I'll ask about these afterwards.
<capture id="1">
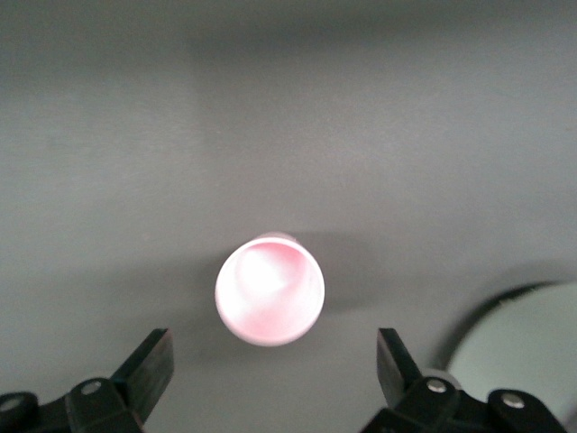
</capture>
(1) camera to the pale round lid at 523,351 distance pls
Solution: 26.1 centimetres or so.
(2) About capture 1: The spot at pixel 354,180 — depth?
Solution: 31.7 centimetres.
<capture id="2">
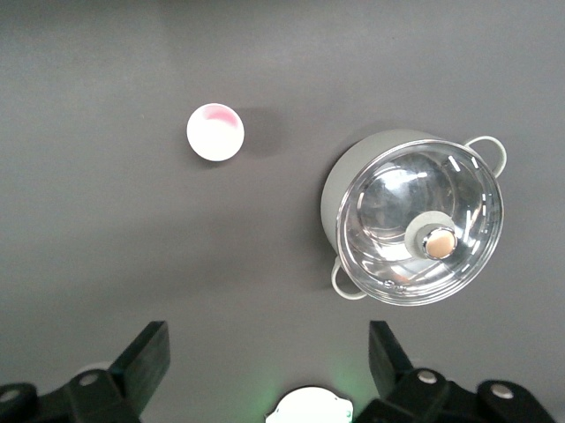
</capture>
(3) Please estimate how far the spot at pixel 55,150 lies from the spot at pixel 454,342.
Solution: roughly 82.3 centimetres
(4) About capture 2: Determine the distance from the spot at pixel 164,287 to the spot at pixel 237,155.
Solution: Looks like 27.5 centimetres.
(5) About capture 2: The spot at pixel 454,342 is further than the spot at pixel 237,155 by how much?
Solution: My estimate is 15.1 centimetres.
